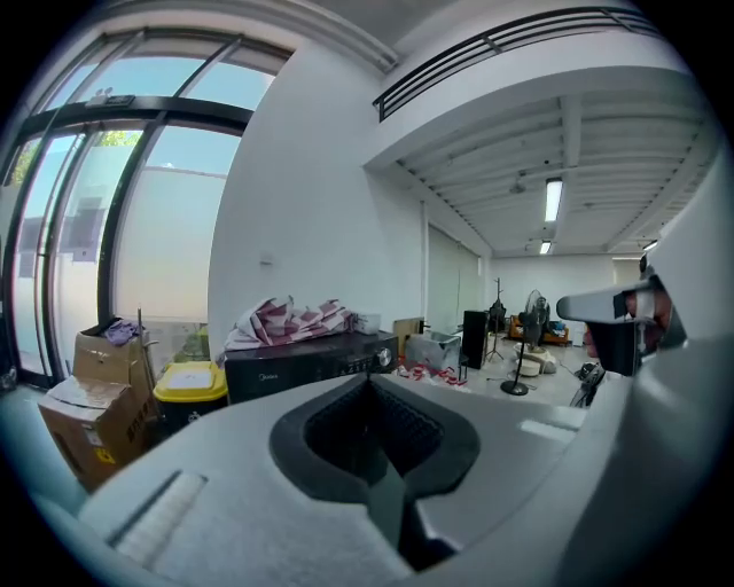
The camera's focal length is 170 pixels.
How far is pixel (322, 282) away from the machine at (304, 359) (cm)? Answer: 96.3 cm
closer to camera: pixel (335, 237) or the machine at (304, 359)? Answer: the machine at (304, 359)
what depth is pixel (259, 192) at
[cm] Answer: 100.9 cm
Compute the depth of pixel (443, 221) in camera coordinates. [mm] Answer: 2554 mm
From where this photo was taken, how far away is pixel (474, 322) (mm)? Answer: 2467 mm
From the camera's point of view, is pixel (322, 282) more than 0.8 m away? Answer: yes
